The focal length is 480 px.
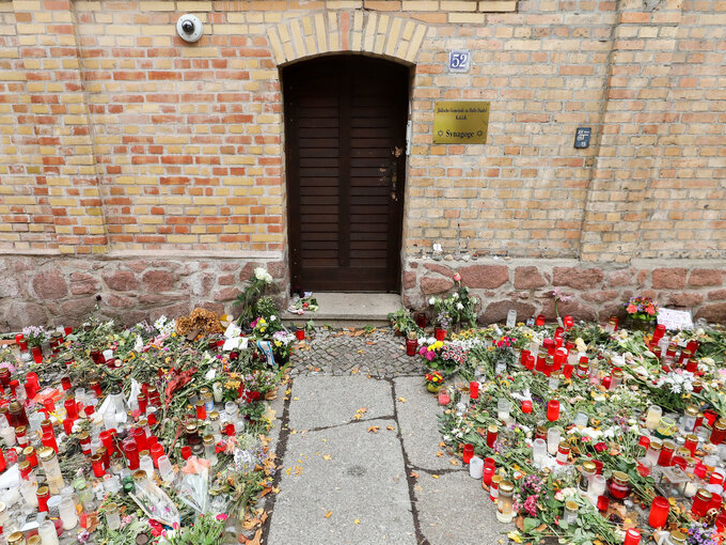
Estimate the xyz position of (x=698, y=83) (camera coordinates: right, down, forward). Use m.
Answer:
(2.77, -1.57, 4.25)

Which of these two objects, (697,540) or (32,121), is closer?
(697,540)

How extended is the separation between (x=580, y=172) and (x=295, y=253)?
281cm

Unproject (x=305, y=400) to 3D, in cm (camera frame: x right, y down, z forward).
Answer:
(-46, 101, 380)

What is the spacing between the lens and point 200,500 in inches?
104

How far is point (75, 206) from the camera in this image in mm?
4188

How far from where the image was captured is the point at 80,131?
13.1ft

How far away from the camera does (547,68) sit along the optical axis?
4183 millimetres

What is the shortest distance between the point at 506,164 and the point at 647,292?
6.20 ft

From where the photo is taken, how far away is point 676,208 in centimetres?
463

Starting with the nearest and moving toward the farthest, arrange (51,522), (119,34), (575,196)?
(51,522) → (119,34) → (575,196)

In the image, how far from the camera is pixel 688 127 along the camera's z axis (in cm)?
438

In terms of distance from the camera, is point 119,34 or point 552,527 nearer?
point 552,527

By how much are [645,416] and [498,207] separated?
6.66 feet

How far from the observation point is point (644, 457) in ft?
10.5

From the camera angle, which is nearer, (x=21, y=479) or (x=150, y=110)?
(x=21, y=479)

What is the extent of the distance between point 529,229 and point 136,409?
12.2 ft

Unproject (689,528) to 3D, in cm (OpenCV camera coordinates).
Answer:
(163, 129, 257)

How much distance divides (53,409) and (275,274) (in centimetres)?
214

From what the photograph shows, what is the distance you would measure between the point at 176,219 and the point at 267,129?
1.20 meters

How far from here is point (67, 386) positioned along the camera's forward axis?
3.65 meters

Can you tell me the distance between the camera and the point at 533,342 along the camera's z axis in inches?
174

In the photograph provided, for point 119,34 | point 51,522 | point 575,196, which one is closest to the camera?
point 51,522
